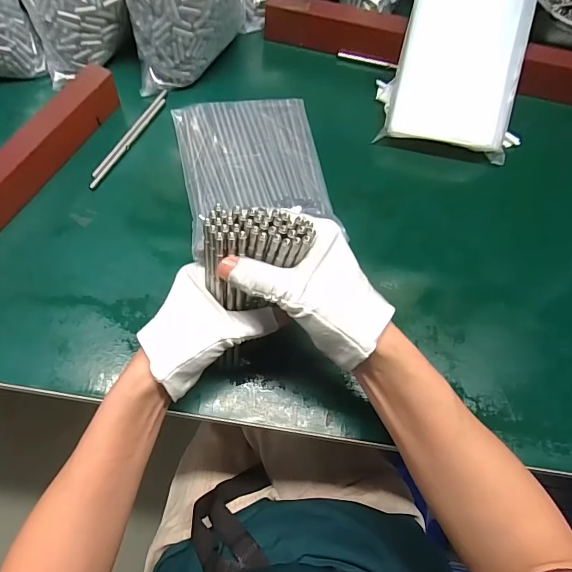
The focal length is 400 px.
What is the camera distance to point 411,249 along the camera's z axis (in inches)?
16.03

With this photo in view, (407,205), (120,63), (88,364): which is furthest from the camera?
(120,63)

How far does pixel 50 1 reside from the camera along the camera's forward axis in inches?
16.46

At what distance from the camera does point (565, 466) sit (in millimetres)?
321

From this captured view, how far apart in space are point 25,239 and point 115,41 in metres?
0.246

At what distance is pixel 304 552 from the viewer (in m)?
0.339

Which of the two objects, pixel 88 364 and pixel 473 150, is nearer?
pixel 88 364

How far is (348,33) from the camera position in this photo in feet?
1.667

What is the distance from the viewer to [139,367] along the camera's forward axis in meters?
0.262

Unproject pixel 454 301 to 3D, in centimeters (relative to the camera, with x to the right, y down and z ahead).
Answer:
(15.3, 1.8, 37.9)

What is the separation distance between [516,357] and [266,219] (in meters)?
0.268

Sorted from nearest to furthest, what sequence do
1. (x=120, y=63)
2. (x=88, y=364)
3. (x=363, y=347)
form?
(x=363, y=347), (x=88, y=364), (x=120, y=63)

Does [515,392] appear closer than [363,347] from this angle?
No

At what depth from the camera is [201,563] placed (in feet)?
1.141

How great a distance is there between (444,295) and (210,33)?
349 millimetres

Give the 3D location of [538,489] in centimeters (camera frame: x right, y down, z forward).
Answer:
(16.8, 13.7, 26.1)

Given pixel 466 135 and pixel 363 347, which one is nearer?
pixel 363 347

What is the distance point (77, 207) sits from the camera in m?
0.391

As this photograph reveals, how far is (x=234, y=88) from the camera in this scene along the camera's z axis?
54.1cm

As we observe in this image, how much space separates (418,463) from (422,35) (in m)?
0.412

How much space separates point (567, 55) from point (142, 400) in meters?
0.574

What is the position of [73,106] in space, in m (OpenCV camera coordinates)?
(-0.209, -0.170, 0.405)

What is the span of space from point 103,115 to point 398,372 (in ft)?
1.311
